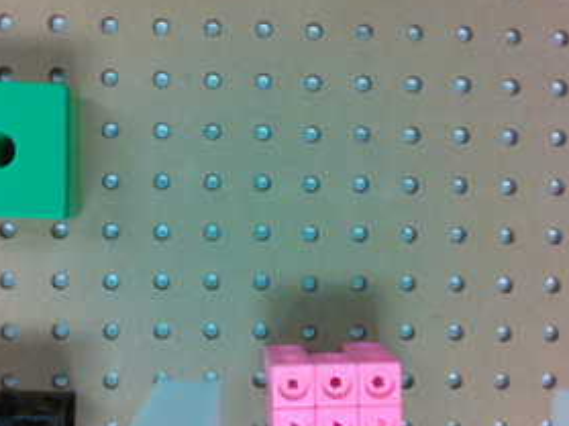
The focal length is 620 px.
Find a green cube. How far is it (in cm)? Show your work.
Position in the image: (3, 153)
Opposite edges: (4, 82), (4, 217)
Size in the image = 217 - 82 = 135 px
Physical size: about 5.9 cm
Distance = focal length * physical size / size in the image = 620 * 5.9 / 135 = 27.1 cm
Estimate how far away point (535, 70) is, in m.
0.321
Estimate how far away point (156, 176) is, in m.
0.313
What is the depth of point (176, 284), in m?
0.317
